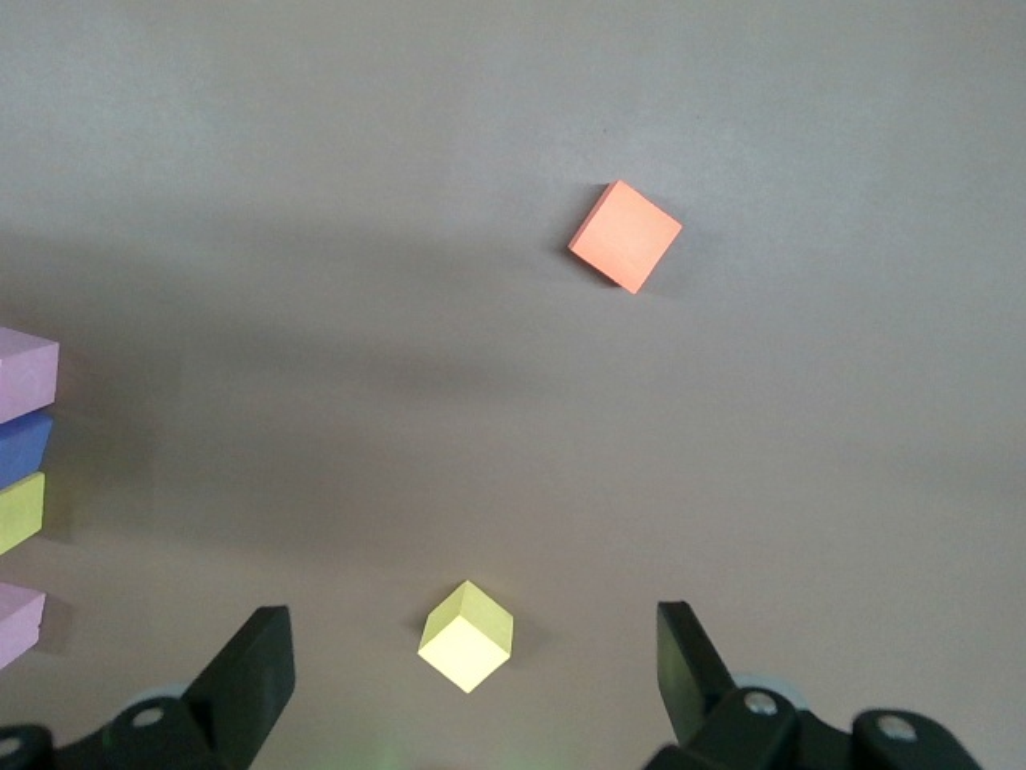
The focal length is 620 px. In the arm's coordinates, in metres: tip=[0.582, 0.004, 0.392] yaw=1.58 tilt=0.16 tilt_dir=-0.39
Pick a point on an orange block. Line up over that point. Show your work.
Orange block: pixel (626, 236)
Where the gripper would land: (526, 339)
Error right in the image ≈ 0.077 m
Error up in the image ≈ 0.088 m
Image right, in the arm's axes = (cos(yaw), sin(yaw)) = (cos(1.58), sin(1.58)) = (-0.009, 1.000)
Image up, in the arm's axes = (-sin(yaw), cos(yaw)) = (-1.000, -0.009)
Move = error right * image right + error up * image up = 0.077 * (-0.009, 1.000) + 0.088 * (-1.000, -0.009) = (-0.089, 0.076) m
Goal = tip + move = (0.582, 0.004) + (-0.089, 0.076) = (0.493, 0.080) m
Length of the move = sqrt((-0.089)^2 + 0.076^2) = 0.117 m
Lined up before the move (within 0.02 m)? 0.117 >= 0.02, so no
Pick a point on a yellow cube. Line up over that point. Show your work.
Yellow cube: pixel (468, 632)
Where the gripper would land: (526, 339)
Error right in the image ≈ -0.052 m
Error up in the image ≈ -0.259 m
Image right, in the arm's axes = (cos(yaw), sin(yaw)) = (cos(1.58), sin(1.58)) = (-0.009, 1.000)
Image up, in the arm's axes = (-sin(yaw), cos(yaw)) = (-1.000, -0.009)
Move = error right * image right + error up * image up = -0.052 * (-0.009, 1.000) + (-0.259) * (-1.000, -0.009) = (0.259, -0.050) m
Goal = tip + move = (0.582, 0.004) + (0.259, -0.050) = (0.841, -0.046) m
Length of the move = sqrt(0.259^2 + (-0.050)^2) = 0.264 m
Lined up before the move (within 0.02 m)? 0.264 >= 0.02, so no
